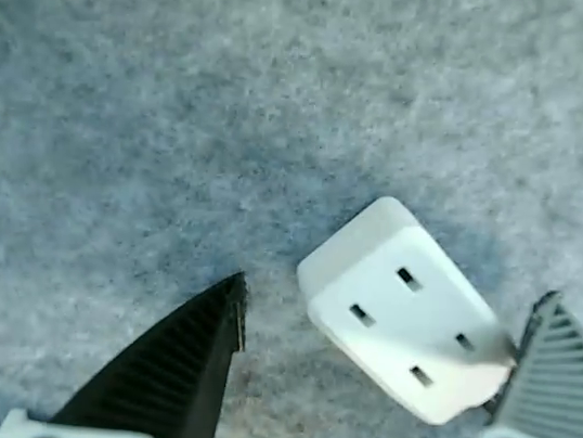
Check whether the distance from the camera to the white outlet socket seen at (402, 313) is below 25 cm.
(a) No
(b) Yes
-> (b) Yes
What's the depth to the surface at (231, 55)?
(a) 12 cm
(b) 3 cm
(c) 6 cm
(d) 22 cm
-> (a) 12 cm
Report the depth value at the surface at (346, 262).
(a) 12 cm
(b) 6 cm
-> (a) 12 cm
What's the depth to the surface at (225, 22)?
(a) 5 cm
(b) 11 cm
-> (b) 11 cm
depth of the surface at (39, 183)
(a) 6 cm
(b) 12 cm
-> (b) 12 cm
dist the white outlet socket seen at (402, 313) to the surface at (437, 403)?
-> 3 cm
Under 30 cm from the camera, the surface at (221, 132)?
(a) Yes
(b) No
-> (a) Yes
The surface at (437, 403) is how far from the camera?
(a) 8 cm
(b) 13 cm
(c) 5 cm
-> (b) 13 cm
